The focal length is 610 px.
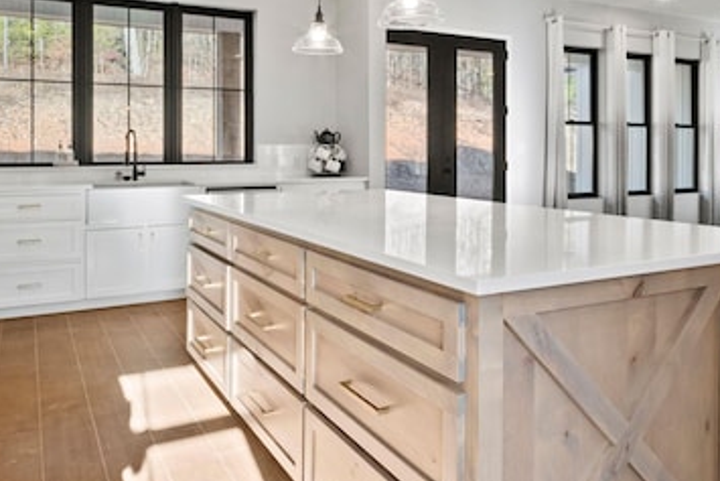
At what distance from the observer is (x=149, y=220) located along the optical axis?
14.8ft

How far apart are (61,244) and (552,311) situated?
3767 millimetres

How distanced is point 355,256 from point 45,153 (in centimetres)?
394

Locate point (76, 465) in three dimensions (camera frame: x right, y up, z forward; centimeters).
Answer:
(-106, -83, 231)

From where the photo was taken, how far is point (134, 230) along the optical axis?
445 cm

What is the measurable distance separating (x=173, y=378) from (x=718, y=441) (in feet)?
7.81

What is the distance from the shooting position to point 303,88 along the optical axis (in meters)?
5.54

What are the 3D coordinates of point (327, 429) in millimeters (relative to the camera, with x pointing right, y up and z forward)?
(-99, -538, 1830)

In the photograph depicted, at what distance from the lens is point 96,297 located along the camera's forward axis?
173 inches

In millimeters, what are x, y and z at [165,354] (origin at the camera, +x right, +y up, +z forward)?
(-1114, -636, 3501)

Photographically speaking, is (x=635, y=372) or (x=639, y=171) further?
(x=639, y=171)

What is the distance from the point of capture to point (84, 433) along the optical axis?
8.40 feet

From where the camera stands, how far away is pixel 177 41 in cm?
499

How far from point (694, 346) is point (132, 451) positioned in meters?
1.98

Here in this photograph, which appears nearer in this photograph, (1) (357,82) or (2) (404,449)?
(2) (404,449)

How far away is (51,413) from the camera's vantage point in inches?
108

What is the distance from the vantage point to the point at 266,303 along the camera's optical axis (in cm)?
223

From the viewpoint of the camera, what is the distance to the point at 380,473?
1590 millimetres

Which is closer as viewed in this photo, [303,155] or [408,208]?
[408,208]

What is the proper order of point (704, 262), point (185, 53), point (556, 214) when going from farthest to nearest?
point (185, 53) → point (556, 214) → point (704, 262)

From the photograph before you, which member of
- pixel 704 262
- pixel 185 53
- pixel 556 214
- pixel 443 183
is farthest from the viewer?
pixel 443 183

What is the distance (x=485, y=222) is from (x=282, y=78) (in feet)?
12.6

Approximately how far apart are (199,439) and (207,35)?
12.4ft
